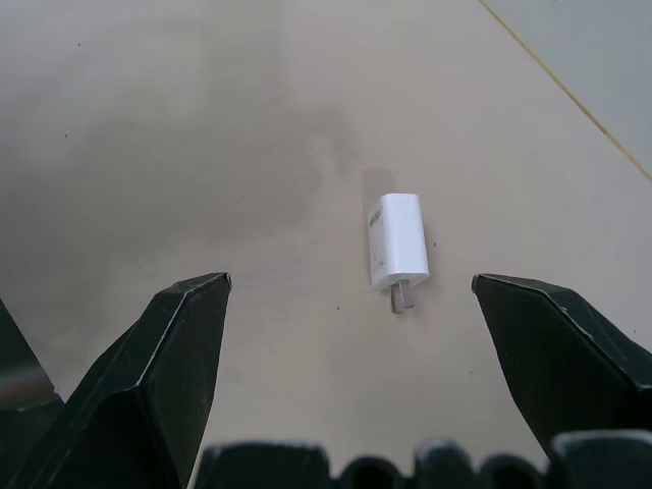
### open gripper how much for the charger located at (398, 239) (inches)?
Roughly 1.3 inches.

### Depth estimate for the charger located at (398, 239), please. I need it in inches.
Roughly 8.5 inches.

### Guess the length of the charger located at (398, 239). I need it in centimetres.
Roughly 6.6 centimetres.

